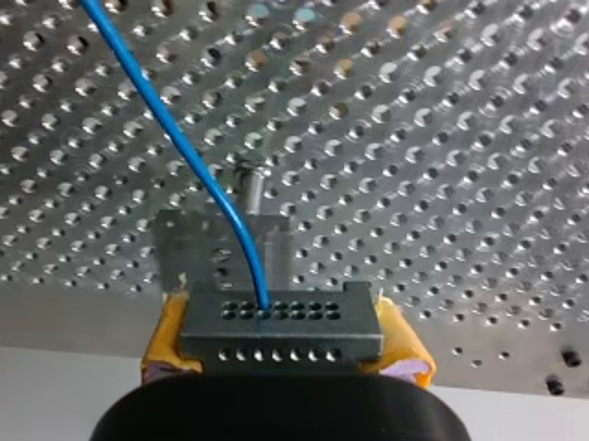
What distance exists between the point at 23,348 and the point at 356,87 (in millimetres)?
305

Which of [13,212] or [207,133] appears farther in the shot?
[13,212]

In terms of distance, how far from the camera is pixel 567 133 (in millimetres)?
271

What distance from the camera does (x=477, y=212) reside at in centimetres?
29.9

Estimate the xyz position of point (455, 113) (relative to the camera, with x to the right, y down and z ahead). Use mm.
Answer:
(75, -50, 265)

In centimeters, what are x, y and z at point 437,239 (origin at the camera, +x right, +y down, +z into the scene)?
(7.9, 1.1, 31.1)

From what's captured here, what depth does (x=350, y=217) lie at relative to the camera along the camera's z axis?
0.304 metres

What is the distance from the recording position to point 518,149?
278 millimetres

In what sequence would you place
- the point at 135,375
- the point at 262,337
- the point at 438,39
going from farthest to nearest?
the point at 135,375, the point at 438,39, the point at 262,337

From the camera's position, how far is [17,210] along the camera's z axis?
307 mm

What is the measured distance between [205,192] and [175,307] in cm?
17.6

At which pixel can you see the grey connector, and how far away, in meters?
[282, 322], 0.113 meters

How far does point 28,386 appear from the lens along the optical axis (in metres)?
0.418

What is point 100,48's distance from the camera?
251mm

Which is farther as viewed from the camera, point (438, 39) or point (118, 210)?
point (118, 210)

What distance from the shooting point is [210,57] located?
9.99 inches

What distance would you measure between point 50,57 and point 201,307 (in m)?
0.189

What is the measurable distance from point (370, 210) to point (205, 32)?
12.4 cm
